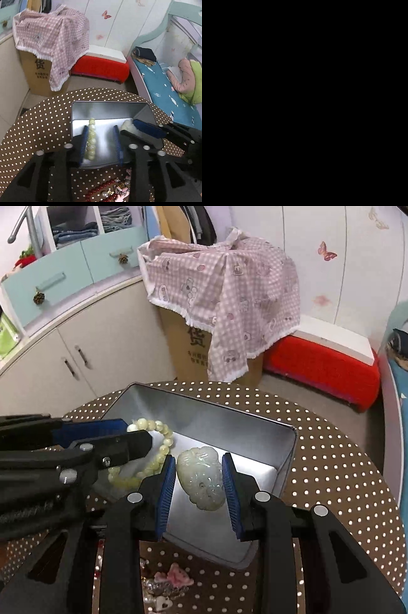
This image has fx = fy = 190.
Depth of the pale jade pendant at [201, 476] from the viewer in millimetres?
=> 112 millimetres
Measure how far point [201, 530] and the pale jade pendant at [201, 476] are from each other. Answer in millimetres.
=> 65 millimetres
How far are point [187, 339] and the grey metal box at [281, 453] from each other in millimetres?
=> 898 millimetres
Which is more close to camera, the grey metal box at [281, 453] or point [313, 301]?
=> The grey metal box at [281, 453]
